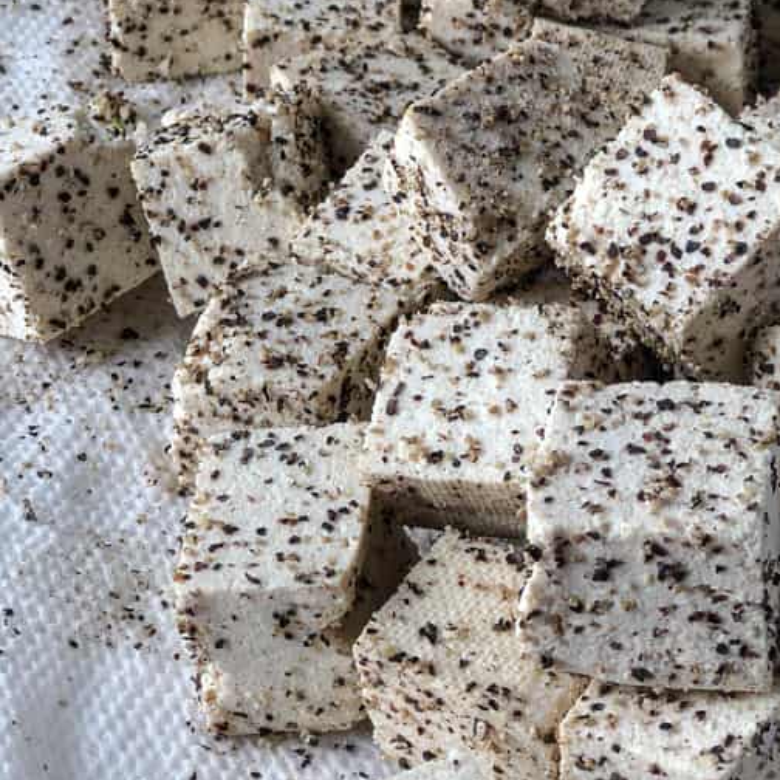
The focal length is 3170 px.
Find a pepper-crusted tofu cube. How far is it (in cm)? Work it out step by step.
Position in the image: (660, 537)
Edge pixels: (656, 686), (663, 386)
Apparent size = √((663 - 656)² + (686 - 386)²) = 300 px
Actual size ≈ 2.7 cm
Depth = focal length · actual size / apparent size = 3170 · 2.7 / 300 = 28.5 cm
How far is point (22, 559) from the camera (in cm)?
32.1
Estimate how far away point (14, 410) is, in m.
0.340
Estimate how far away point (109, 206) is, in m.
0.348
